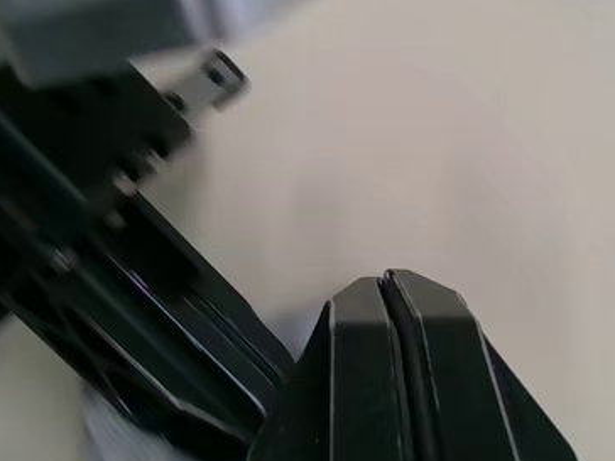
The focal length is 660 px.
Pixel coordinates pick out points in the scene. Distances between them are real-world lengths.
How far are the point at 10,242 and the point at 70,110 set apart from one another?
0.079ft

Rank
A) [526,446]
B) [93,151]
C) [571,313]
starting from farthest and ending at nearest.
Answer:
[571,313]
[93,151]
[526,446]

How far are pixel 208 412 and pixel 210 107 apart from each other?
0.074 metres

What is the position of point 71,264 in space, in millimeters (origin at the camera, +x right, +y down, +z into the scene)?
(-40, 6, 114)

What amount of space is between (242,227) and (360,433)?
0.385 ft

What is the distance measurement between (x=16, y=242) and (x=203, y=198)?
0.074 meters

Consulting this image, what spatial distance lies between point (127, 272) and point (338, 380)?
0.206ft

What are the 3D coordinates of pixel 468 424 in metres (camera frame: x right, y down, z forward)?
(0.015, 0.019, 0.062)

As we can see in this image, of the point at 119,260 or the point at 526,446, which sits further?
the point at 119,260

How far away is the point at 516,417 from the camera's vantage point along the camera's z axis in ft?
0.210

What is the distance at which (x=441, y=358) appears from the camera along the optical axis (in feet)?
0.224

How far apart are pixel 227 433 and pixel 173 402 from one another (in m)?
0.011

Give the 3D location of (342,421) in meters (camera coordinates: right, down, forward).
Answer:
(0.003, 0.018, 0.063)

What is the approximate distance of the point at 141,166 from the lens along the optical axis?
0.121 m

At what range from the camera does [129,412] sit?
4.76 inches

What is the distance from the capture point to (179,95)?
148 mm

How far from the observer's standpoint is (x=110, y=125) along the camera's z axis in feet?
0.393

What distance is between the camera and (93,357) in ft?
0.390

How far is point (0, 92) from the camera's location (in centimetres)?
10.6

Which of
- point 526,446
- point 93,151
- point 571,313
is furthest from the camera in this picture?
point 571,313

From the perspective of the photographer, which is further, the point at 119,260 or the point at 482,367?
the point at 119,260

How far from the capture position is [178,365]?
11.7cm
